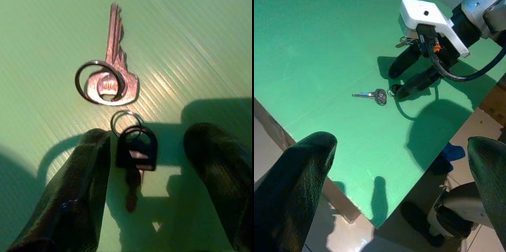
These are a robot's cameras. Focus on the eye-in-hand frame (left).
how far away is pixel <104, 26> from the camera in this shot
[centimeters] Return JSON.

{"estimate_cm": 11.5}

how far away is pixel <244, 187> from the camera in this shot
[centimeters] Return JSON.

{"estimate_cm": 6.1}

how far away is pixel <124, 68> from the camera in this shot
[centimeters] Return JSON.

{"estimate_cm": 11.0}

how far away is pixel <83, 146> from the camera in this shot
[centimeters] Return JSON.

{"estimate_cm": 8.3}

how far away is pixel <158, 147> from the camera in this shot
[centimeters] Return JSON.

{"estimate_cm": 11.0}

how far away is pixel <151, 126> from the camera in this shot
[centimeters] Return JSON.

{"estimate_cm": 11.1}

